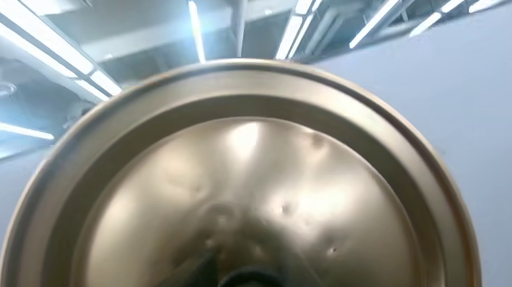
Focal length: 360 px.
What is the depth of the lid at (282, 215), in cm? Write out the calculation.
Real span: about 17.2 cm
Endpoints: (23, 196), (471, 230)
Span in pixels = sqrt((471 - 23)^2 + (230 - 196)^2) = 449 px
Distance from the camera = focal length * real span / span in pixels = 360 * 17.2 / 449 = 13.8 cm
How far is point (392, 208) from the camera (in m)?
0.147
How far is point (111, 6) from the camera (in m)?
2.505
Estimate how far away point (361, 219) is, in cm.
14.6
